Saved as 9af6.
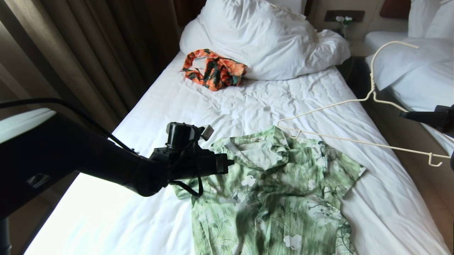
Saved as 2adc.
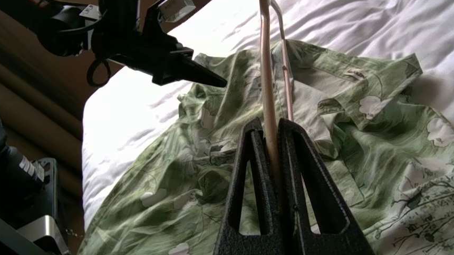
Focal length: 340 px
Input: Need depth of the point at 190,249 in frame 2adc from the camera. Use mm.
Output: I'd say 449 millimetres.
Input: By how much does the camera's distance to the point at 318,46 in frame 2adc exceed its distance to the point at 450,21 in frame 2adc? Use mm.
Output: Close to 111 millimetres.
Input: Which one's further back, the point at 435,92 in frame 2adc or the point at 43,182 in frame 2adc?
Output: The point at 43,182 in frame 2adc is the farther one.
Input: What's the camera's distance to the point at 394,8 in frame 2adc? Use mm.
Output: Its depth is about 559 millimetres.
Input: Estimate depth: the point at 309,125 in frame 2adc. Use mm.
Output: The depth is 487 millimetres.
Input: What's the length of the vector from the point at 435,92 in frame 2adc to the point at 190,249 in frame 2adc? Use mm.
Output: Around 378 millimetres, point to point.
